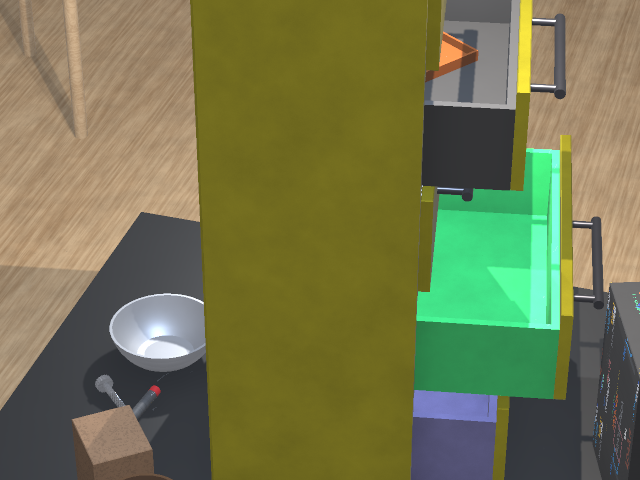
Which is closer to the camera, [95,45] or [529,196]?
[529,196]

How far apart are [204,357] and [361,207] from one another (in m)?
0.469

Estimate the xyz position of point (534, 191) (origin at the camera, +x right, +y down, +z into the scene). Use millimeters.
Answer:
(243, -55, 2077)

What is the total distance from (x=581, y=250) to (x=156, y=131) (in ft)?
3.036

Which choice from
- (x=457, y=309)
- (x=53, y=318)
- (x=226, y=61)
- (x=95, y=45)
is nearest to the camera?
(x=226, y=61)

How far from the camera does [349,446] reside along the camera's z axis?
6.096 feet

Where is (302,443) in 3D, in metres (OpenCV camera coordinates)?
(-0.018, 0.207, 1.863)

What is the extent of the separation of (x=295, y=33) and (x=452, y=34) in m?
0.380

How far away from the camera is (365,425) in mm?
1840

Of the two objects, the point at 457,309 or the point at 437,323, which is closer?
the point at 437,323

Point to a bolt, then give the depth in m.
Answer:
(106,386), 2.034 m

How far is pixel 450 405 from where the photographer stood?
2.002 meters

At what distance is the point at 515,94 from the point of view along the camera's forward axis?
1667mm

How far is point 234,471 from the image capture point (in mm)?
1894

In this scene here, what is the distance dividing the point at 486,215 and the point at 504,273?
4.55 inches

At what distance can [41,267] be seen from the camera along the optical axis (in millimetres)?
3345

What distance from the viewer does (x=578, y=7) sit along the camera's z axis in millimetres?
4206

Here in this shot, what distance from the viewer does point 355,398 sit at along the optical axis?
5.978 feet
